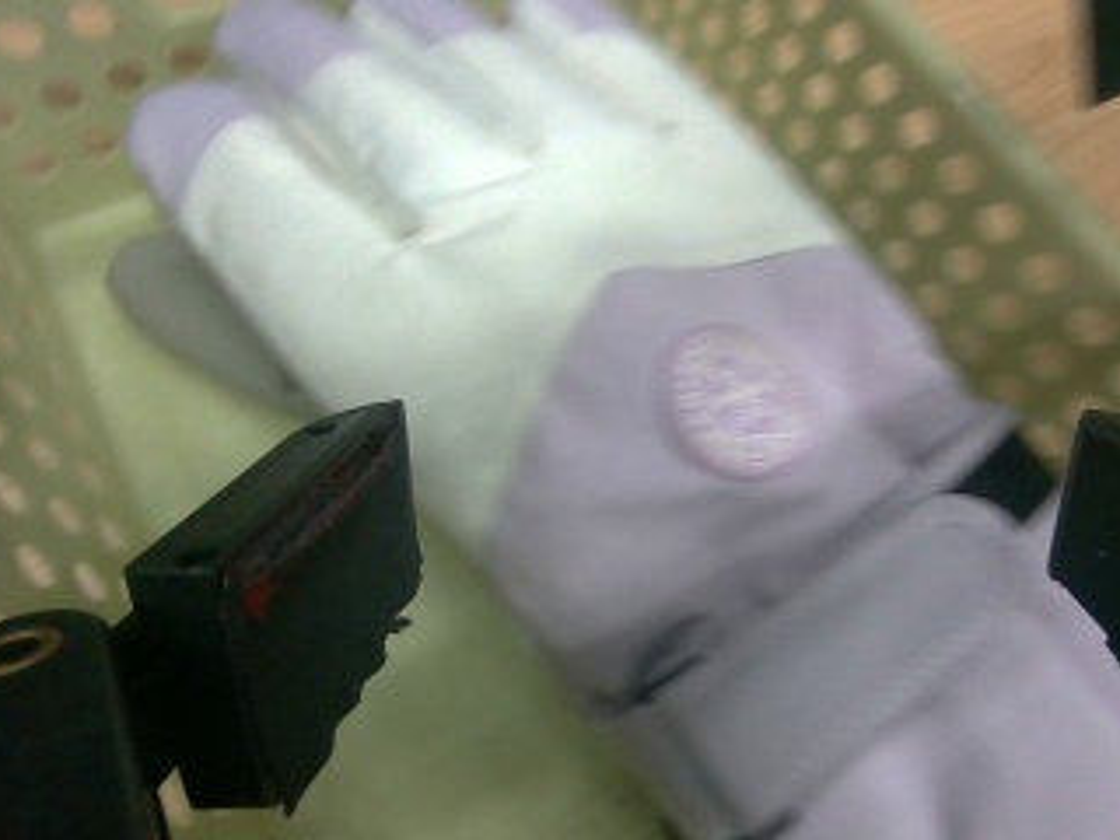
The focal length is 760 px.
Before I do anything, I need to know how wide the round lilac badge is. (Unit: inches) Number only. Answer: 1.0
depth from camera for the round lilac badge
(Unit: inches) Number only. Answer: 5.0
